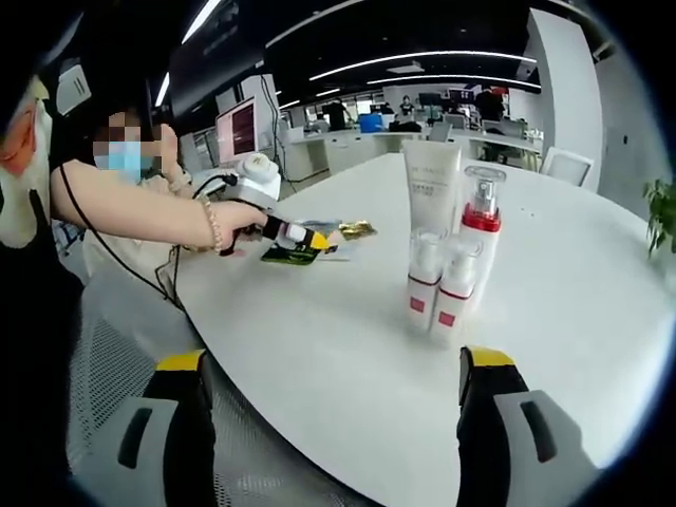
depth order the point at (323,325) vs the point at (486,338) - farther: the point at (323,325)
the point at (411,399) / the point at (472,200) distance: 7 inches
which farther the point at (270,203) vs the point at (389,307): the point at (270,203)
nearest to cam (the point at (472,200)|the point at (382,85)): the point at (472,200)
